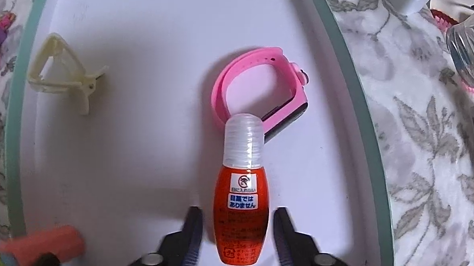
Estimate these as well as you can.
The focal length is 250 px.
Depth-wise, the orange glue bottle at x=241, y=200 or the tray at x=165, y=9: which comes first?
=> The orange glue bottle.
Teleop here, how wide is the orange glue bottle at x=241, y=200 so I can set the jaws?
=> 2.5 centimetres.
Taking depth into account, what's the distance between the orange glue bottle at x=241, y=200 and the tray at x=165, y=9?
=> 15.0 centimetres.
